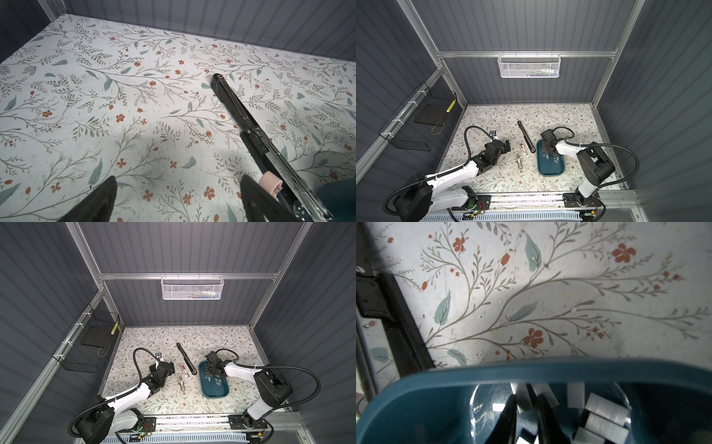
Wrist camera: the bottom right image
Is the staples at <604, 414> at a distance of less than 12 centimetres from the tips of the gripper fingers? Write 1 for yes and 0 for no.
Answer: 1
